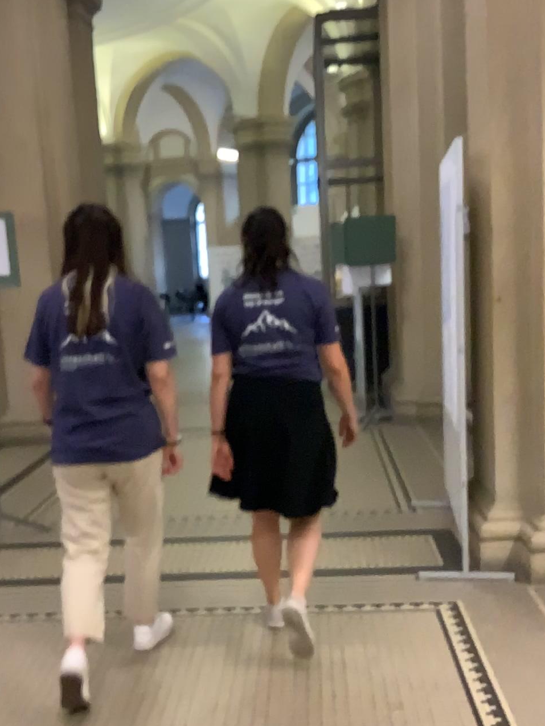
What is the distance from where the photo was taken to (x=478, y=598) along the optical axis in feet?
13.0

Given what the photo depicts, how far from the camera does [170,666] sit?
337 centimetres

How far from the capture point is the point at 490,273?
14.0ft

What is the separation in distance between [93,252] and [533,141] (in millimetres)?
1996

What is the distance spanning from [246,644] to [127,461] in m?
0.96

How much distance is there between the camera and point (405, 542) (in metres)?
4.67

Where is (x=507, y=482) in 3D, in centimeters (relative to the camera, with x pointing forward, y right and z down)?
(430, 109, 56)

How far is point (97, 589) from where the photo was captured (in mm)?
3131

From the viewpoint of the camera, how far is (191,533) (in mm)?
4924

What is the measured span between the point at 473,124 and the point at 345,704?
267 cm

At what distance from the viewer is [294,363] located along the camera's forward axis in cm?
339

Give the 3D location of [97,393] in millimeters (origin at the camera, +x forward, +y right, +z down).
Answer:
(3103, -595, 103)

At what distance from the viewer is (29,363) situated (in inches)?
124

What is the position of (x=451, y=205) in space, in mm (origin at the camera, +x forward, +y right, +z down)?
(4071, 778, -682)

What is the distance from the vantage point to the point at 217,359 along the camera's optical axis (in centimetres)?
346

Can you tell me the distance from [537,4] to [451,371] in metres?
1.59
